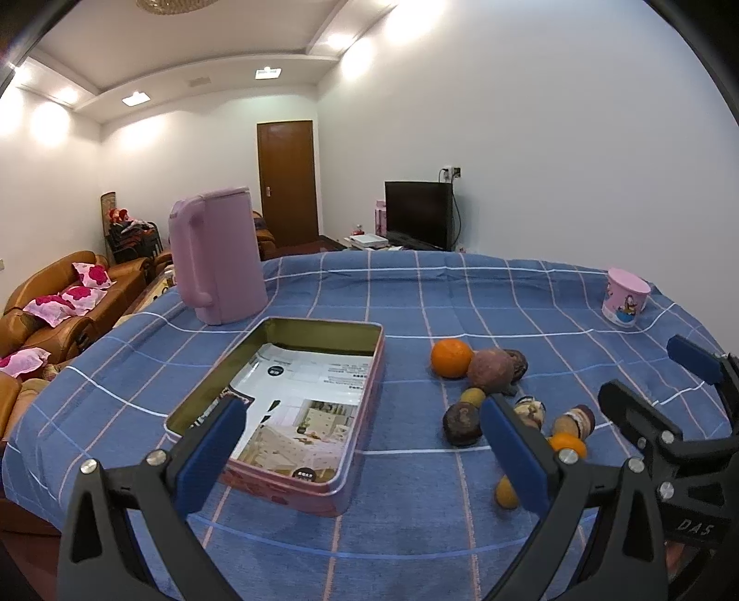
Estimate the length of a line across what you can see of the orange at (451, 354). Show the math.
Real size ≈ 4.3 cm
Edges: (443, 377), (457, 339)
Apparent size = sqrt((457 - 443)^2 + (377 - 339)^2) = 40 px
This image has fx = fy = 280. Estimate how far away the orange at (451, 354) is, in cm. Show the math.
Depth = focal length * real size / apparent size = 280 * 4.3 / 40 = 30.1 cm
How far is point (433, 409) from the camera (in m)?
0.25
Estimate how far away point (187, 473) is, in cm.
5.8
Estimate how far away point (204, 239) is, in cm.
36.6
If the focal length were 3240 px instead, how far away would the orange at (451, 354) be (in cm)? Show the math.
Depth = focal length * real size / apparent size = 3240 * 4.3 / 40 = 348.3 cm
